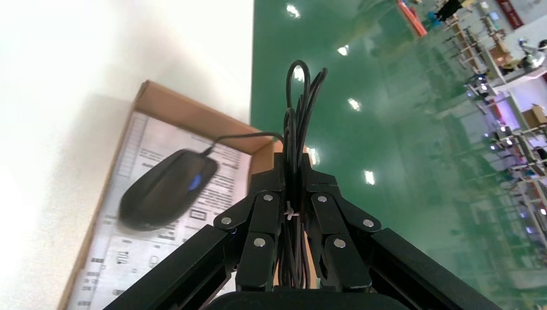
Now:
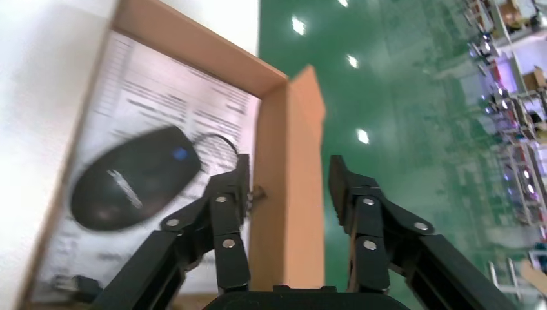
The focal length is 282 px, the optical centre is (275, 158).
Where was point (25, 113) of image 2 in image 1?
[67, 178]
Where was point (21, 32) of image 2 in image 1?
[69, 118]
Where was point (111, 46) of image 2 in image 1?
[132, 122]
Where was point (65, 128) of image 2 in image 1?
[94, 188]
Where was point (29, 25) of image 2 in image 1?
[75, 113]
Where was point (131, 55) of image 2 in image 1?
[147, 128]
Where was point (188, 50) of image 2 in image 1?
[191, 121]
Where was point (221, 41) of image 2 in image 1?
[217, 114]
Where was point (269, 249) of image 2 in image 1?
hidden
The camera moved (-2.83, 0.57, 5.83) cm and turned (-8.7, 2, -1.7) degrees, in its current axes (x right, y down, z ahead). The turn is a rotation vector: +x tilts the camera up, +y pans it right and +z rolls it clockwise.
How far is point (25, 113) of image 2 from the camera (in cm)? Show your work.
In image 1: (67, 178)
Lens distortion: small
Corrected for the turn = (67, 178) rotated by (8.7, -2, 1.7) degrees = (51, 129)
Disparity in x = 51 - 25 = 26 px
Pixels from centre = 51 - 275 = -224 px
Depth = (focal length * move right - pixels from centre * move ahead) / disparity = (282 * (-2.83) - (-224) * 5.83) / 26 = (-798.06 - (-1305.92)) / 26 = 507.86 / 26 = 19.5 cm
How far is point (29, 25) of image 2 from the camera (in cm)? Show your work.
In image 1: (75, 113)
Lens distortion: small
Corrected for the turn = (75, 113) rotated by (8.7, -2, 1.7) degrees = (54, 59)
Disparity in y = 59 - 25 = 34 px
Pixels from centre = 59 - 158 = -99 px
Depth = (focal length * move down - pixels from centre * move ahead) / disparity = (282 * 0.57 - (-99) * 5.83) / 34 = (160.74 - (-577.17)) / 34 = 737.91 / 34 = 21.7 cm
